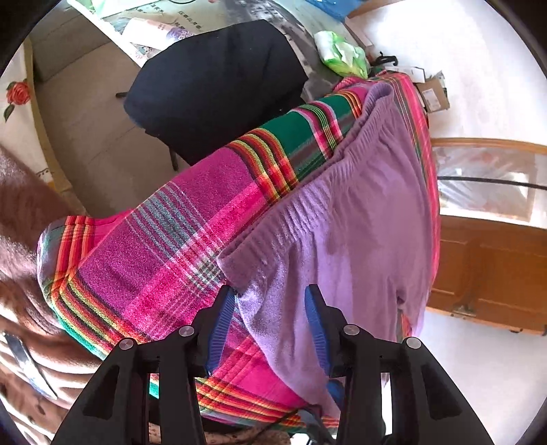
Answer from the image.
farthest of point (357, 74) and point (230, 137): point (357, 74)
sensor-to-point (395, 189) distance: 26.9 cm
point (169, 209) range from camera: 11.5 cm
